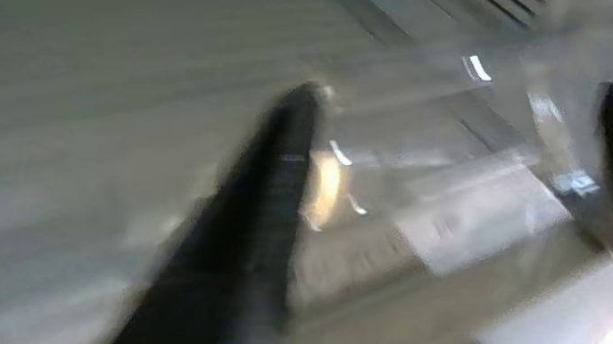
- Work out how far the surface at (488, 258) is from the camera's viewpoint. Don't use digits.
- Forty centimetres.
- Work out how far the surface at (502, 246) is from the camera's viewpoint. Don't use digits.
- Forty-one centimetres.
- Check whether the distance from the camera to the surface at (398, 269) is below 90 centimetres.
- Yep.
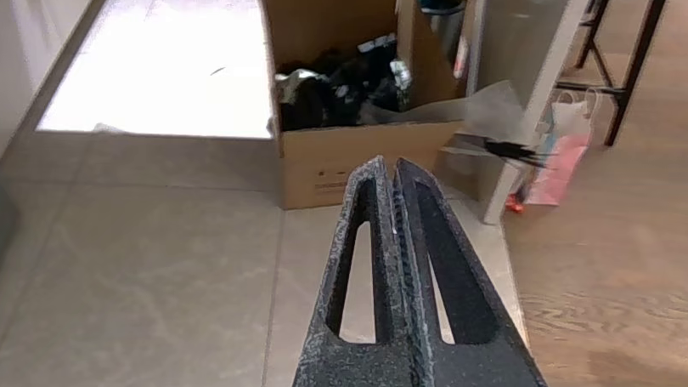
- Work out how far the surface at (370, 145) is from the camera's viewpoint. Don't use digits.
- One hundred twenty-eight centimetres.
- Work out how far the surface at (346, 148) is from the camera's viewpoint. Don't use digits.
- One hundred twenty-eight centimetres.
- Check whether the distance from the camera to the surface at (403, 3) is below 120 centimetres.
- Nope.
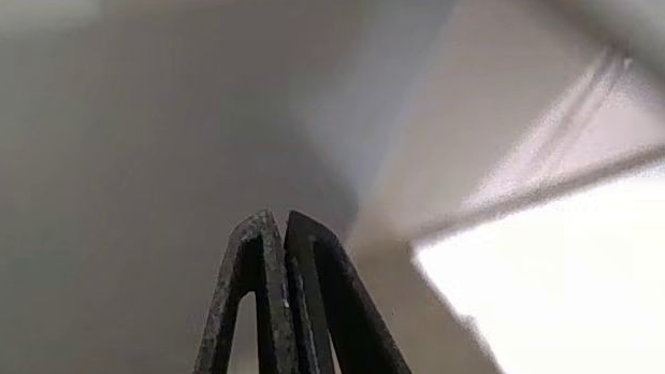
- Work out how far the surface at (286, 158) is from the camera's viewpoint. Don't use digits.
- Eighty-one centimetres.
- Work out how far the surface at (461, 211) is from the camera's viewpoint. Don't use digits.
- One hundred forty-three centimetres.
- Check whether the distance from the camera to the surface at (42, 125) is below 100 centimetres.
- Yep.
